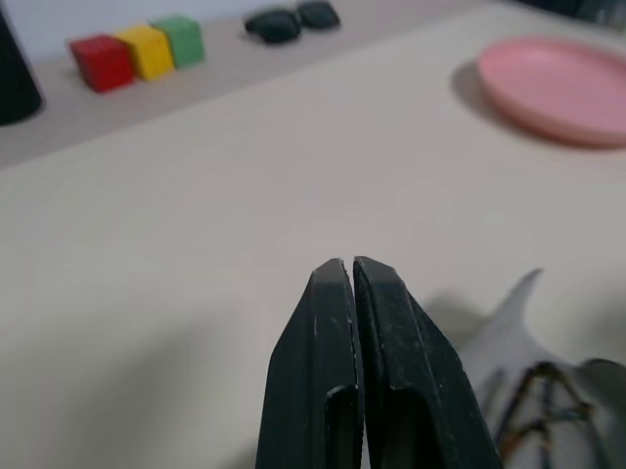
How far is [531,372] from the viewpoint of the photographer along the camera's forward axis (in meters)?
0.190

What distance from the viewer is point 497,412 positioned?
178 mm

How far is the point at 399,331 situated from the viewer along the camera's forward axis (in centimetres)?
6.7

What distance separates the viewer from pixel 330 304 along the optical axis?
2.85 inches

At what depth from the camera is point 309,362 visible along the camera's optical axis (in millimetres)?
62

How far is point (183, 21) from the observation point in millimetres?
415

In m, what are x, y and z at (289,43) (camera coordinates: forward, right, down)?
(0.488, -0.031, -0.246)

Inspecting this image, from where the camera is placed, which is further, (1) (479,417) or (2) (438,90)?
(2) (438,90)

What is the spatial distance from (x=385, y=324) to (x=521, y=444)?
0.149 m

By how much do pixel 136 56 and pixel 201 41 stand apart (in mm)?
74

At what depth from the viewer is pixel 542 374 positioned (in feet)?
0.622

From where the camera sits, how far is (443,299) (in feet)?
0.704

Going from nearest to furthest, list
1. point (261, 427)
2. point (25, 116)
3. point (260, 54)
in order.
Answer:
point (261, 427) < point (25, 116) < point (260, 54)

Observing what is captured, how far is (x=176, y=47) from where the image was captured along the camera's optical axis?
0.410 metres

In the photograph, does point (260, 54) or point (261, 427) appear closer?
point (261, 427)

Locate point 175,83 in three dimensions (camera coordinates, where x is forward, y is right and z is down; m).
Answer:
(0.401, -0.144, -0.161)

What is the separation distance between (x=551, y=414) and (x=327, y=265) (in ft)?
0.518

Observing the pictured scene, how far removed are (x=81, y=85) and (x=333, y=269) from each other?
0.426 m

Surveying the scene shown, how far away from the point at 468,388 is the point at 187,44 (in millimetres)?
455

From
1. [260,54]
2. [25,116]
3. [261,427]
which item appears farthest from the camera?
[260,54]

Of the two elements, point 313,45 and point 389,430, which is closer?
point 389,430

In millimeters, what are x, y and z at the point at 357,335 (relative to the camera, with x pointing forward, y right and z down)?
(68, 8, 18)

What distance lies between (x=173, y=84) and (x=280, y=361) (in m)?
0.405
